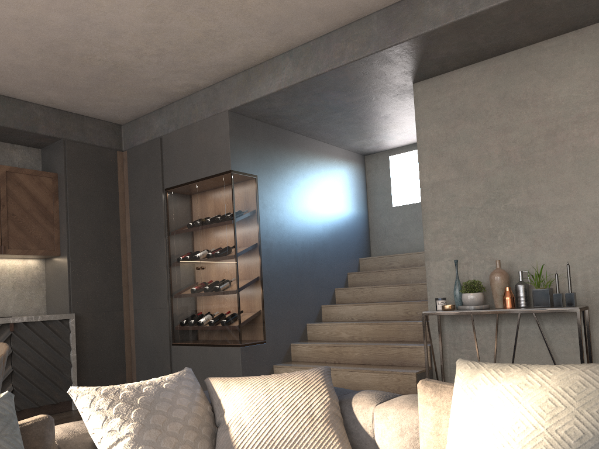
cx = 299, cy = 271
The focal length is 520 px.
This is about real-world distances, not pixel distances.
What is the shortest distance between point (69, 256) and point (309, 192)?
102 inches

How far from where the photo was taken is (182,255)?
5218 millimetres

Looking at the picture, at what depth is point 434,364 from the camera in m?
4.11

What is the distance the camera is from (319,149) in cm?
589

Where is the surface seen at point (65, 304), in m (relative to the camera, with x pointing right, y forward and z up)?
(-2.40, 5.28, -0.34)

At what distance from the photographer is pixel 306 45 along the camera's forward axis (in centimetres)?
421

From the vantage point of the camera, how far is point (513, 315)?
390 centimetres

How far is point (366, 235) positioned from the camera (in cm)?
655

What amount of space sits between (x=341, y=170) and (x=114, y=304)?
9.95 ft

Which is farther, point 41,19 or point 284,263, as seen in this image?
point 284,263

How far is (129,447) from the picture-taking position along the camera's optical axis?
5.29 feet

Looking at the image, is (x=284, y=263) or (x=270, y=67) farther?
(x=284, y=263)

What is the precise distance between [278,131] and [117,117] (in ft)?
5.96

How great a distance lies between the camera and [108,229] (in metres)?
5.62

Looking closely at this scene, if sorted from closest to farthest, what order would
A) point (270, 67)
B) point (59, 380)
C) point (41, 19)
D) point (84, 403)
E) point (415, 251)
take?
point (84, 403) → point (41, 19) → point (270, 67) → point (59, 380) → point (415, 251)

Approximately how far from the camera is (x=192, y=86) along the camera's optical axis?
4945 mm

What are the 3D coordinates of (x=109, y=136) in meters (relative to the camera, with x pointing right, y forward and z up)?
(-2.11, 5.73, 1.50)

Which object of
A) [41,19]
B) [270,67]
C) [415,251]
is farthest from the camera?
[415,251]

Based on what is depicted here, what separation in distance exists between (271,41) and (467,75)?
1594 mm

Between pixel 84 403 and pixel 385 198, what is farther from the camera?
pixel 385 198

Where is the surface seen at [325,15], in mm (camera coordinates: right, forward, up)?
(193, 3821, 1897)

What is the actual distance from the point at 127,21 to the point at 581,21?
3.18 meters

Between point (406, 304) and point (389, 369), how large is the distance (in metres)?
0.92
